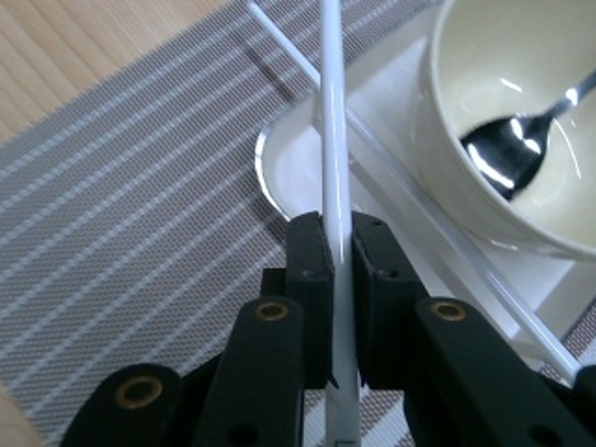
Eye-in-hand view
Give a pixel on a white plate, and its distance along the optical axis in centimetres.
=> x=298, y=176, 18.8 centimetres
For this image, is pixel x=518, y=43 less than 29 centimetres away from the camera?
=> Yes
